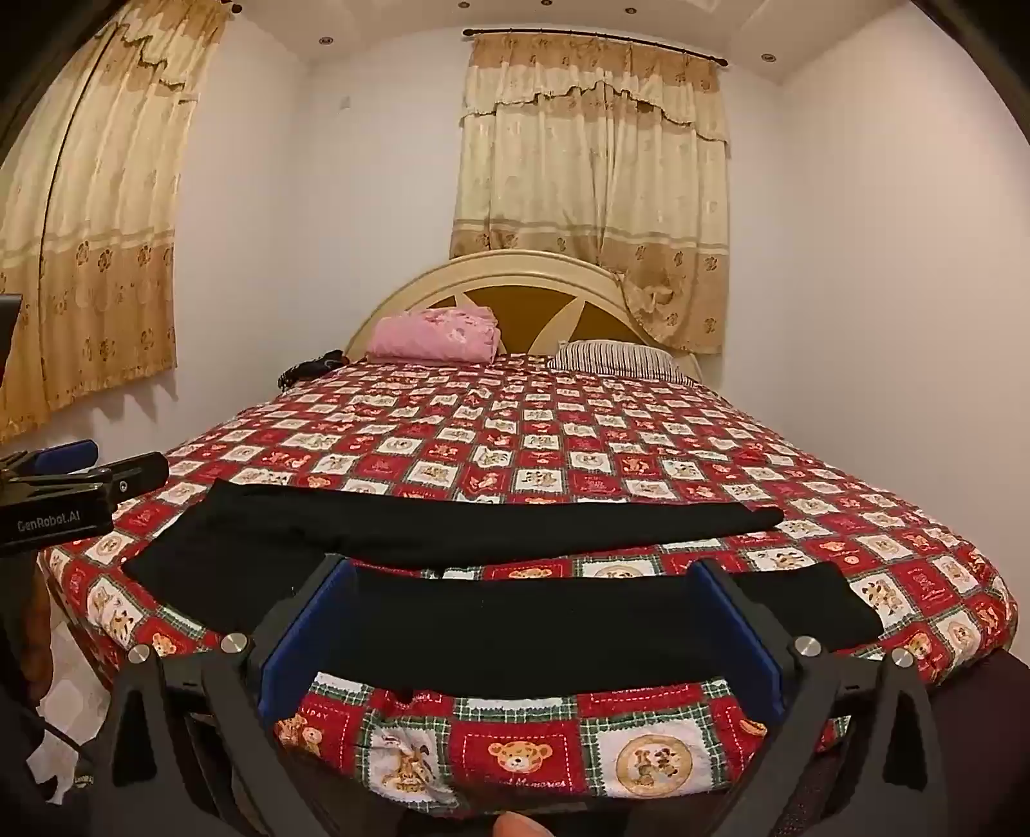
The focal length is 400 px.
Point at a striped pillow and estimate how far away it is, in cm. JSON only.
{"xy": [620, 358], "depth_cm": 163.5}
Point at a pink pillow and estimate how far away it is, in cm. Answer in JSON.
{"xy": [467, 335], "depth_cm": 163.3}
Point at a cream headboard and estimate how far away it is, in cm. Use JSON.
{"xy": [545, 300], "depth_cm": 187.9}
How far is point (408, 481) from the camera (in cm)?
60.7
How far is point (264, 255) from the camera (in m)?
1.697
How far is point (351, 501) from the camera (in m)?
0.516
